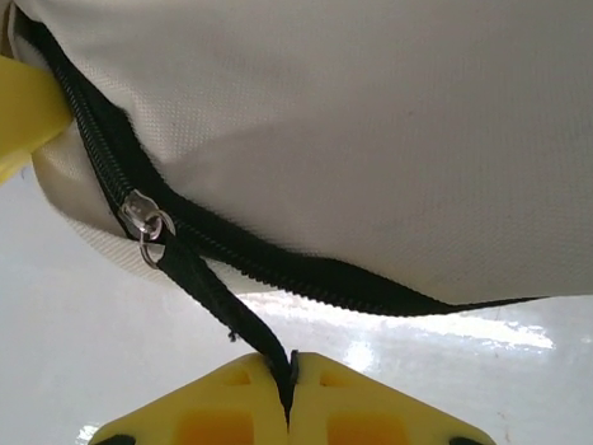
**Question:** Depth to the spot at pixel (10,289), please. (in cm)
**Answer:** 24.3 centimeters

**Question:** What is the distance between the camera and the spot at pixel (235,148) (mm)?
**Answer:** 155 millimeters

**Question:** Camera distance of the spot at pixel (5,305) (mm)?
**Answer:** 247 millimeters

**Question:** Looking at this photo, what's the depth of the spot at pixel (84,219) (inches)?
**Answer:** 6.4 inches

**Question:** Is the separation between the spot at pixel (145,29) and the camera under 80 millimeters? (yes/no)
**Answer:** no

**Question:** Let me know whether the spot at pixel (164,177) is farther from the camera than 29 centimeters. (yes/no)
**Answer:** no

